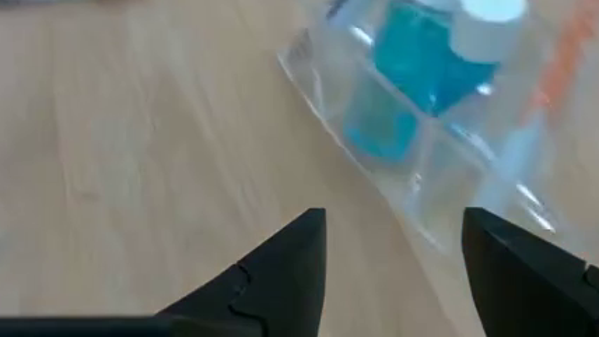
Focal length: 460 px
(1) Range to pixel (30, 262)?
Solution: 21.6 centimeters.
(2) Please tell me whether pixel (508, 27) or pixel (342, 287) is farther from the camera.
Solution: Pixel (342, 287).
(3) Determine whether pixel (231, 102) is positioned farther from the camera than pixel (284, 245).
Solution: Yes.
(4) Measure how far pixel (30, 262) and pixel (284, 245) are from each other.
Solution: 17.7 centimeters.
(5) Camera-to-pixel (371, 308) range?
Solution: 19.3 centimeters.
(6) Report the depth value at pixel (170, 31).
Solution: 27.8 centimeters.
